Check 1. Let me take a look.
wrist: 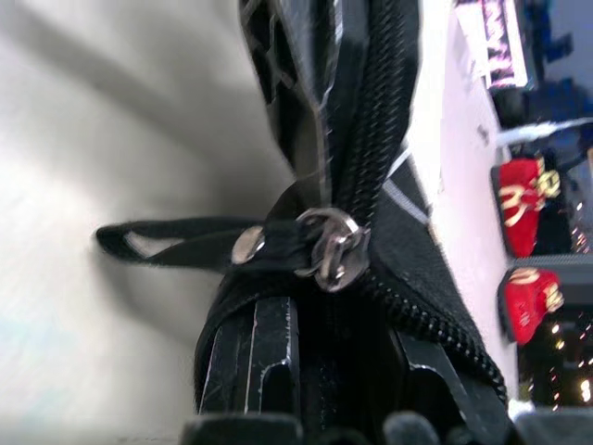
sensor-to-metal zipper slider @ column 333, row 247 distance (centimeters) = 6.4
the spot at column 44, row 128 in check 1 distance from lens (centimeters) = 10.9
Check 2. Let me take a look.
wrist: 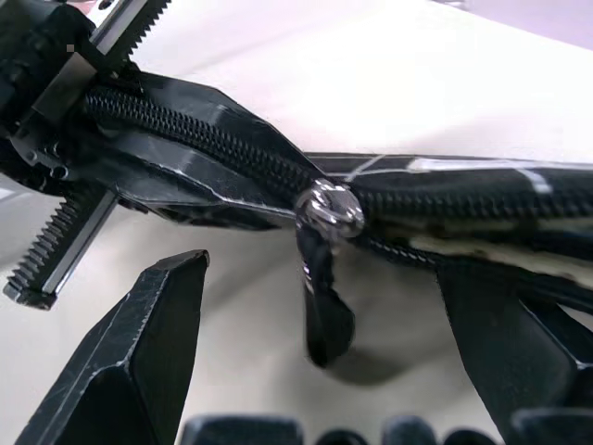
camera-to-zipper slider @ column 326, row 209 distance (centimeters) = 6.8
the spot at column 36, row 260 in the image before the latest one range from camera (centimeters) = 10.3
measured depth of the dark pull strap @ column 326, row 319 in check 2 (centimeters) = 8.9
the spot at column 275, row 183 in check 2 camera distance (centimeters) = 7.4
